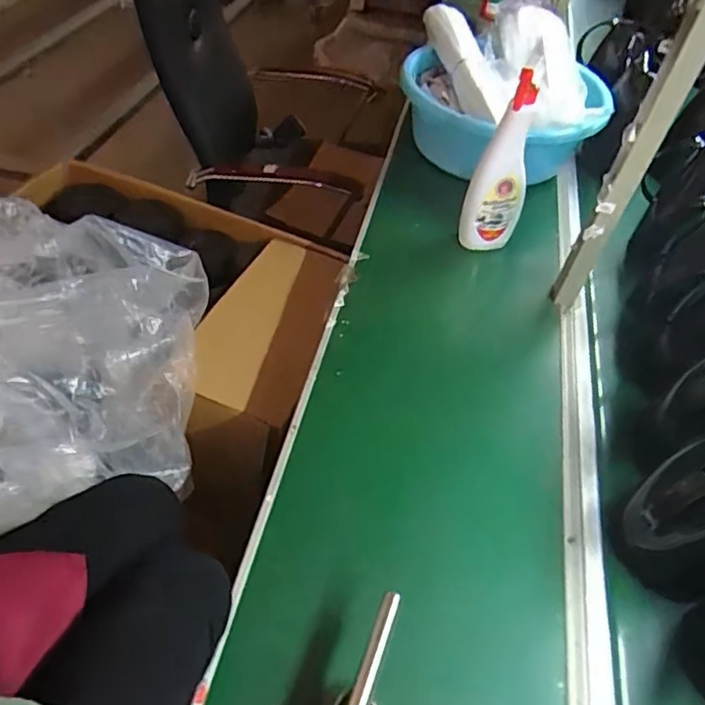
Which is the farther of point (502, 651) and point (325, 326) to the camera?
point (325, 326)

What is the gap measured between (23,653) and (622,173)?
0.833m

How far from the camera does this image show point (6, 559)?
0.541 m

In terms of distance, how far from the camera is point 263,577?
593mm

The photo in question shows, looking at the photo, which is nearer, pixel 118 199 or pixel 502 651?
pixel 502 651

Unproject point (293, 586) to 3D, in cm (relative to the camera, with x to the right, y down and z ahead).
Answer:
(-6.0, 23.6, 59.7)

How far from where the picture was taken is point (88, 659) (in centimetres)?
47.2

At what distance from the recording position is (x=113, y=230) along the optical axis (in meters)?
0.841

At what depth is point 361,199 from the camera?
1.338m

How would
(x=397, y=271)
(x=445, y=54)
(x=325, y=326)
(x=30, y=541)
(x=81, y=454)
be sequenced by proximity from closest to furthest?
(x=30, y=541) → (x=81, y=454) → (x=325, y=326) → (x=397, y=271) → (x=445, y=54)

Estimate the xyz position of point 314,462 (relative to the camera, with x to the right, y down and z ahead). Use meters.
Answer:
(-0.045, 0.131, 0.702)

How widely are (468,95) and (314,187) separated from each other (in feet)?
1.391

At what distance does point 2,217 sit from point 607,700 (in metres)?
0.898

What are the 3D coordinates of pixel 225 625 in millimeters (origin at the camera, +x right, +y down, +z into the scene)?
(-120, 258, 559)

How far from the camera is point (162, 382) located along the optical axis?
82.4cm

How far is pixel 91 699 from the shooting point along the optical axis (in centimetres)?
46.1

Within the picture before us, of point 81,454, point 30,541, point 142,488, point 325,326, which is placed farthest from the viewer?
point 325,326

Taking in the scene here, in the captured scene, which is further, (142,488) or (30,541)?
(142,488)

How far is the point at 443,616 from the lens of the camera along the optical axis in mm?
591

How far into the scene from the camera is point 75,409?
651 mm

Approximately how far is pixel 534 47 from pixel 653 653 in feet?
3.395

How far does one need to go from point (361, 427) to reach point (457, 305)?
0.281 metres

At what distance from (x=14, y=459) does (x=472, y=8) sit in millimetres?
1673
